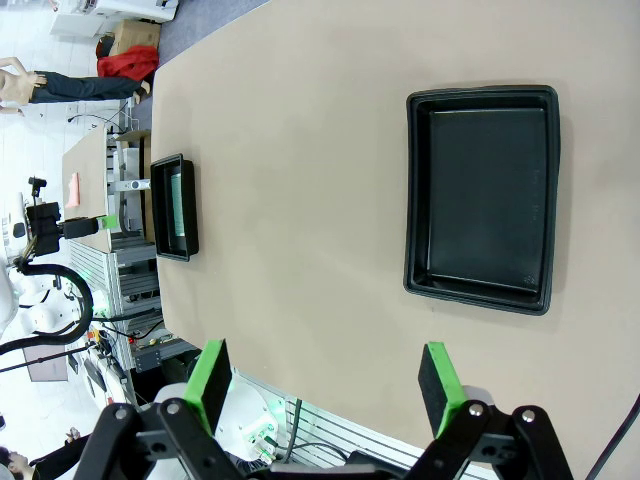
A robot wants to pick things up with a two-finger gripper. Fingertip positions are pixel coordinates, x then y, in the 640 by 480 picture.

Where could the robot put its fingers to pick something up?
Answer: [[532, 199], [569, 202]]

